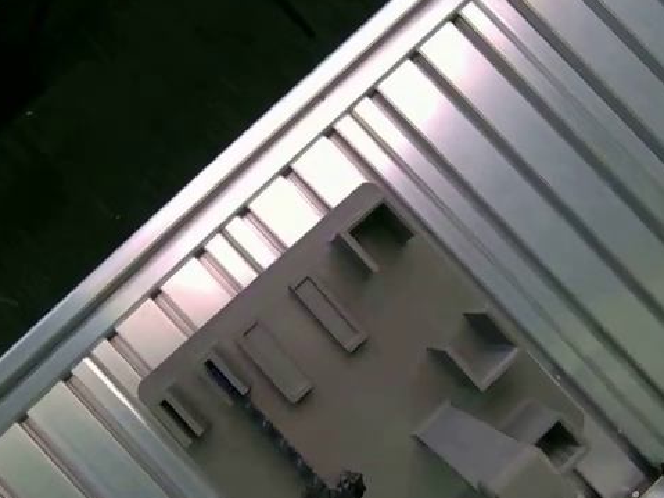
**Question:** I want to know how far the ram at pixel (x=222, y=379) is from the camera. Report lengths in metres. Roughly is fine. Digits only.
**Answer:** 0.32

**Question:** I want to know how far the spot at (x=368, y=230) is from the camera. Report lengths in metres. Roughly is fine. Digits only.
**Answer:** 0.36

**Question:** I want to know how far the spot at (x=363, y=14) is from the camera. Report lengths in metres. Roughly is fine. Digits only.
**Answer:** 1.27

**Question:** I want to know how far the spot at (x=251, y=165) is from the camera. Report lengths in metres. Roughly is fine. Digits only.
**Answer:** 0.37

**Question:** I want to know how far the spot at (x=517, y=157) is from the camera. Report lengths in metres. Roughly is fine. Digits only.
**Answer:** 0.39

